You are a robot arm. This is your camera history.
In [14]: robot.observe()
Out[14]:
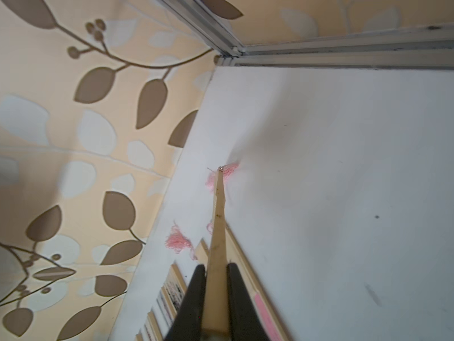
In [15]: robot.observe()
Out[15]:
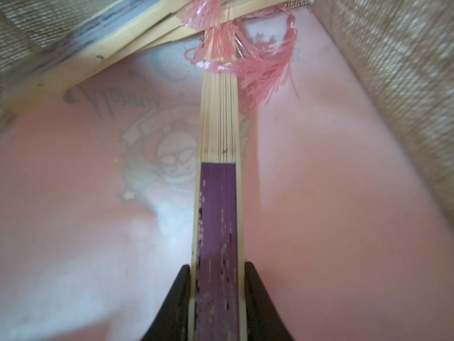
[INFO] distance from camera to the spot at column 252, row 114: 0.132m
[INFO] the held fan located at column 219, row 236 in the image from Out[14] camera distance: 0.101m
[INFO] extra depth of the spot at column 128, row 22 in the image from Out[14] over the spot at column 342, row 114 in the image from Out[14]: 0.116m
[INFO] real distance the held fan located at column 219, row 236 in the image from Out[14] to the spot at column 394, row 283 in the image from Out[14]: 0.151m
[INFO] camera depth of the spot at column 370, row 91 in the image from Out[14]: 0.201m
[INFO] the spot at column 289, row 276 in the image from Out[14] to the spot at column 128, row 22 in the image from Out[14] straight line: 0.447m
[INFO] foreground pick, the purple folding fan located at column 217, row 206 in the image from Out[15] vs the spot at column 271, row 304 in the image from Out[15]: the spot at column 271, row 304 in the image from Out[15]
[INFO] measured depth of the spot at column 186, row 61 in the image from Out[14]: 0.407m
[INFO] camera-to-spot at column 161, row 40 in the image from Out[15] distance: 0.137m
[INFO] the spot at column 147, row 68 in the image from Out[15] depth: 0.144m
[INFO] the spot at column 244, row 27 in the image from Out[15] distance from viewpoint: 0.140m
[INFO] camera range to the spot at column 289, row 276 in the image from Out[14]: 0.212m
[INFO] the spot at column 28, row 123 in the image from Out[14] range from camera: 0.306m
